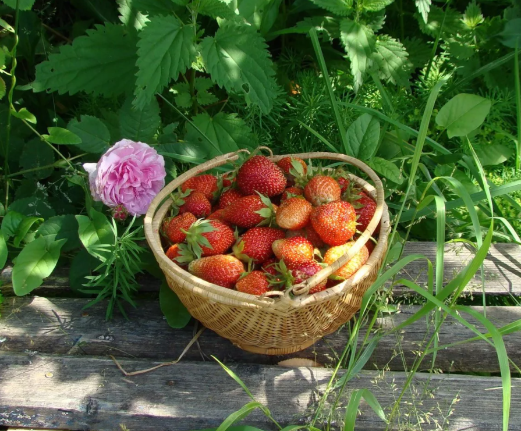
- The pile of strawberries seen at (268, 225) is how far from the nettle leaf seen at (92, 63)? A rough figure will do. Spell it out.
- twenty-four centimetres
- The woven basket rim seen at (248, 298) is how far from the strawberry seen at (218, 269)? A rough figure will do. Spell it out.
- five centimetres
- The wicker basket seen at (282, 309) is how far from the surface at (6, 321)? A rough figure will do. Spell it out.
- twenty-six centimetres
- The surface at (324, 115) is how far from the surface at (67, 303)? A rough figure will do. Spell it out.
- thirty-two centimetres
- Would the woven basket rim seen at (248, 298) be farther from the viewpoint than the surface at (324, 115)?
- no
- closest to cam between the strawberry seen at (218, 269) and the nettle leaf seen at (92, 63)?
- the strawberry
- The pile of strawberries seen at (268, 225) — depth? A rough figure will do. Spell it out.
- sixty-three centimetres
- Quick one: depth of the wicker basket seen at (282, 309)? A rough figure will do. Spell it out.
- fifty-four centimetres
